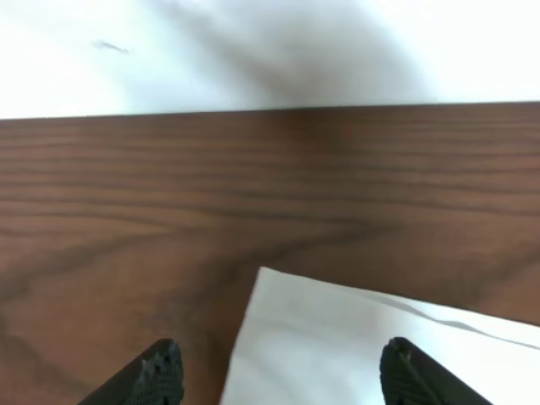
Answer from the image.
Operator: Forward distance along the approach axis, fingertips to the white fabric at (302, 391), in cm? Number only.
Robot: 3.9
